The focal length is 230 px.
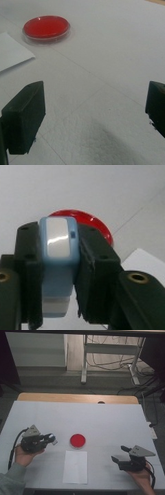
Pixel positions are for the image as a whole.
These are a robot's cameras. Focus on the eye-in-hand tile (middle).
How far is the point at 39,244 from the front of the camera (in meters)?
0.098

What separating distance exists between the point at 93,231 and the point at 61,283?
28 millimetres

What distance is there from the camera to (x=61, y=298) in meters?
0.112

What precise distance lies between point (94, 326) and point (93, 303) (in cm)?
11.9

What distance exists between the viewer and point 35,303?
0.281 ft

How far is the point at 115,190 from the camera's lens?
34.7cm

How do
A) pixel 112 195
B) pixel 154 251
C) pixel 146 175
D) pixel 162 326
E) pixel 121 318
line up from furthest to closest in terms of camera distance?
pixel 146 175, pixel 112 195, pixel 154 251, pixel 121 318, pixel 162 326

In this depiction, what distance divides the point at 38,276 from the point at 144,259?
0.663ft

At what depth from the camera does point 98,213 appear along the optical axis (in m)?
0.305

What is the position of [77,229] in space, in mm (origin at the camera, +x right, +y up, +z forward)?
(-3, 8, 109)

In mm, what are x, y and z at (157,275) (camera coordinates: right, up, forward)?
(76, -30, 257)

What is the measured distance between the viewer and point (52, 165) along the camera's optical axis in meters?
0.354

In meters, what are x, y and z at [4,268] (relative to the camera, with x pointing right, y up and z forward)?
(-0.027, -0.008, 0.079)

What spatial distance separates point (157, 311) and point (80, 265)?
0.040m

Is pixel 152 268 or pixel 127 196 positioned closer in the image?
pixel 152 268

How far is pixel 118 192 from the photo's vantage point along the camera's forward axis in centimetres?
34.5

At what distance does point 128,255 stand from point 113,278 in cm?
18.4

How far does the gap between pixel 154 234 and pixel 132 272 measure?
0.228 metres

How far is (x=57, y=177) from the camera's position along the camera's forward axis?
33.6 cm

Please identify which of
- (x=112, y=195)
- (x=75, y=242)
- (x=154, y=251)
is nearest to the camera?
(x=75, y=242)

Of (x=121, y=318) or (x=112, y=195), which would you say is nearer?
(x=121, y=318)

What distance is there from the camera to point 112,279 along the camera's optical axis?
88 millimetres
